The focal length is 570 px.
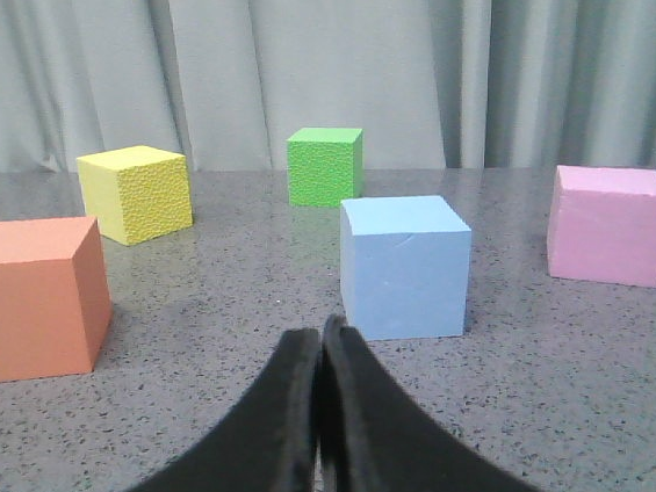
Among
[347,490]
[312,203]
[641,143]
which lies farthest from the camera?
[641,143]

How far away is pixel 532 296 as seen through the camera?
351 mm

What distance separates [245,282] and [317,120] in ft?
1.016

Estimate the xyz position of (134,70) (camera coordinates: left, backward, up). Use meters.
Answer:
(0.205, -0.599, 0.186)

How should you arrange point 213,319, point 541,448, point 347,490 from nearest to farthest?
point 347,490 → point 541,448 → point 213,319

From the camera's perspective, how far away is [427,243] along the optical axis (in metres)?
0.287

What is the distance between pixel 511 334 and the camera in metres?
0.310

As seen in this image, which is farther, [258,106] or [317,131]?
[258,106]

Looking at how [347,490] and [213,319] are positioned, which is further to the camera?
[213,319]

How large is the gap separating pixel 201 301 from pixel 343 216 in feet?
0.337

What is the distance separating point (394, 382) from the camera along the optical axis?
96 millimetres

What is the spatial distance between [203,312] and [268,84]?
35.9 cm

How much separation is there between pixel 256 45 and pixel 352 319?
40.2 cm

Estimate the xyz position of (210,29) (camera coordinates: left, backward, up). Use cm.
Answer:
(11.9, -57.6, 22.0)

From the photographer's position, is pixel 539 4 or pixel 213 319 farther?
pixel 539 4

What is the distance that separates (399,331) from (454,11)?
0.422 metres

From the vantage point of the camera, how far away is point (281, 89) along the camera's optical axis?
0.624 metres

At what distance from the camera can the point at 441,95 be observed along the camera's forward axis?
2.060 feet

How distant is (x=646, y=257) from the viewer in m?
0.353

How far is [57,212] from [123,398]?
31.0cm

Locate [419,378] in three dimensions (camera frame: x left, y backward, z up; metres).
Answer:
(-0.044, -0.274, -0.063)

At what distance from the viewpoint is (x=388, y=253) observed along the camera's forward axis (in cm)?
28.7

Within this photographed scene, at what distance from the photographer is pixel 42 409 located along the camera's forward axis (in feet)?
0.841
